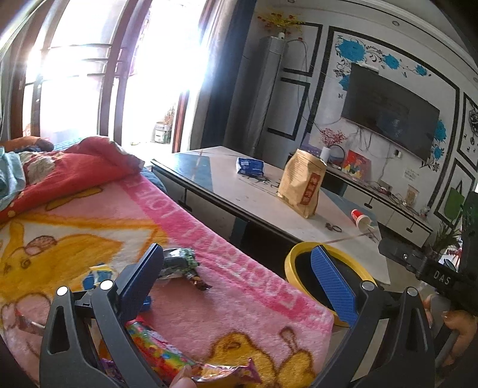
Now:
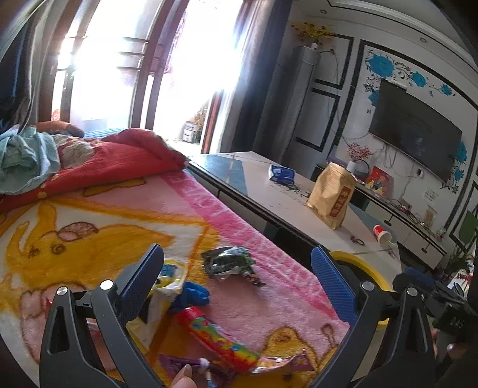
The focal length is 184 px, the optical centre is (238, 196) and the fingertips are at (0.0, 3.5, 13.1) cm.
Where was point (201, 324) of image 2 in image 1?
[136, 330]
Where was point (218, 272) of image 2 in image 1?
[160, 276]
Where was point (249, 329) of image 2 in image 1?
[194, 336]
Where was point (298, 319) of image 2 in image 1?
[251, 323]
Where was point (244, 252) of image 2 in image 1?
[187, 254]
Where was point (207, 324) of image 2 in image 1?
[142, 330]
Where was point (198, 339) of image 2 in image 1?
[136, 345]
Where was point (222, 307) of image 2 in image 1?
[166, 312]
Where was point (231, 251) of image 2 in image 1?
[173, 254]
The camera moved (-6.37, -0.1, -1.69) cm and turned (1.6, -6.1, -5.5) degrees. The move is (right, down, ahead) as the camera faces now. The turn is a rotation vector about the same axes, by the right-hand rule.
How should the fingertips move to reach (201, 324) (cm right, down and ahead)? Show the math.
Same point in image 1: (136, 330)
Lens distortion: too large to triangulate
Estimated depth ≈ 14.7 cm
Right of the camera ≈ -3.6 cm
Down from the camera ≈ 12.8 cm
From the fingertips = (right, down, depth) − fingertips = (-3.6, 12.8, 14.7) − (0.0, 3.5, 13.1) = (-3.6, 9.3, 1.6) cm
Between the fingers? no
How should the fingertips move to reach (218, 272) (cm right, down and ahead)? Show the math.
Same point in image 1: (160, 276)
Lens distortion: too large to triangulate
Estimated depth ≈ 23.5 cm
Right of the camera ≈ -2.6 cm
Down from the camera ≈ 10.4 cm
From the fingertips = (right, down, depth) − fingertips = (-2.6, 10.4, 23.5) − (0.0, 3.5, 13.1) = (-2.6, 6.9, 10.4) cm
Between the fingers? no
